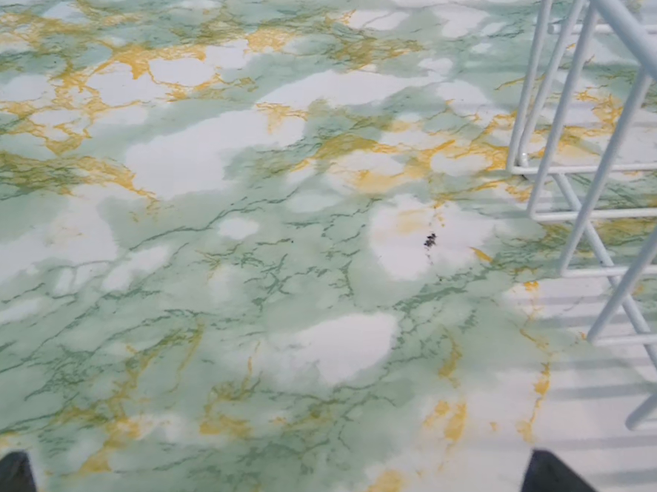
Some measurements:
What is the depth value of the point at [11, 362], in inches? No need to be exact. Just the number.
7
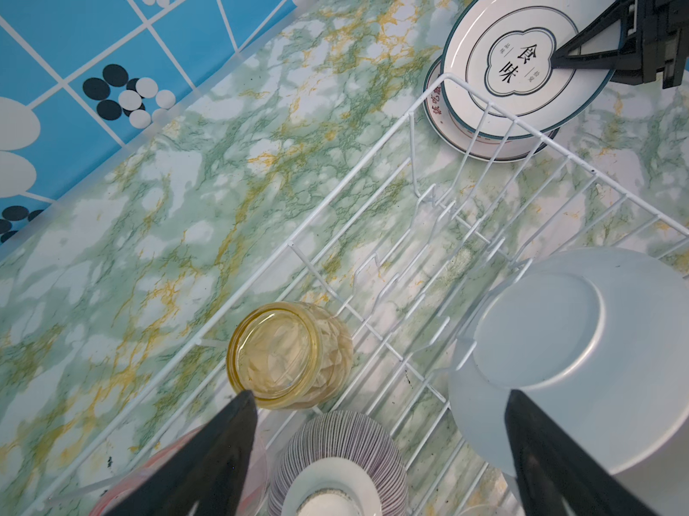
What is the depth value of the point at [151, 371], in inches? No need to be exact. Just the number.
13
